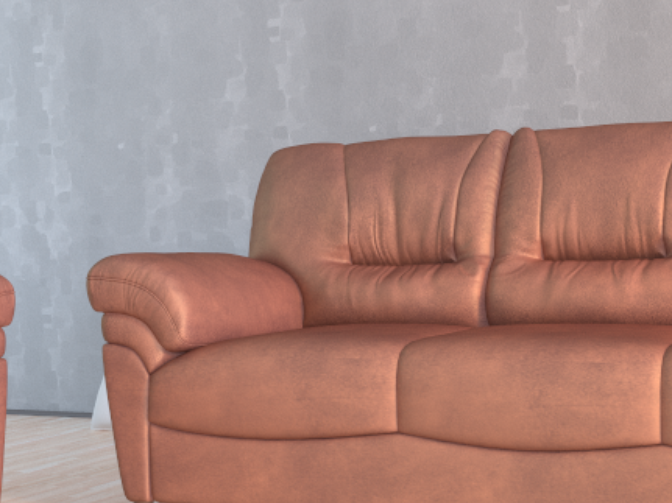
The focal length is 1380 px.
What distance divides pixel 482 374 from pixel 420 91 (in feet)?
6.84

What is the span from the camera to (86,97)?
5414 mm

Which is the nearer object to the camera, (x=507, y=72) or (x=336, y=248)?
(x=336, y=248)

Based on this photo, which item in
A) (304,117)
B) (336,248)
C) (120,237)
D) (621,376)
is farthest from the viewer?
(120,237)

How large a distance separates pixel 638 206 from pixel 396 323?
0.68m

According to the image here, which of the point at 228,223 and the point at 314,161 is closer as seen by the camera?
the point at 314,161

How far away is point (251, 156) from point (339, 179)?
4.21 ft

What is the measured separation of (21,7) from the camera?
554 cm

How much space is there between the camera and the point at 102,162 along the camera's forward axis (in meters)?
5.39

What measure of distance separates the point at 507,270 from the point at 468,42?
1.42 m

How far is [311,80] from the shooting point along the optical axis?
502 cm

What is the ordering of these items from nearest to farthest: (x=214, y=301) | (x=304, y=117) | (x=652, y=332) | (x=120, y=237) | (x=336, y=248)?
1. (x=652, y=332)
2. (x=214, y=301)
3. (x=336, y=248)
4. (x=304, y=117)
5. (x=120, y=237)

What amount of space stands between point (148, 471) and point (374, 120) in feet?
6.54

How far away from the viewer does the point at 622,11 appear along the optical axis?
180 inches

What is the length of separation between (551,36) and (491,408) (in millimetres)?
2067

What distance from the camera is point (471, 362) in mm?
2956

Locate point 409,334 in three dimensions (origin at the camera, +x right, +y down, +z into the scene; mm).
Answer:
(169, 193, 3240)

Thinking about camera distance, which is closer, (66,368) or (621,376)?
(621,376)

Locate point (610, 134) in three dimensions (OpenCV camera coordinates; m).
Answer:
(0.70, -0.30, 3.66)

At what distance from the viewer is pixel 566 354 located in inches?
114

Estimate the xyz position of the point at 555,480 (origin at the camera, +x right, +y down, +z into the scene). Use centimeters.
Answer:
(45, 48, 289)

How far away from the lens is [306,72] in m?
5.03

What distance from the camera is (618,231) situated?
354 cm
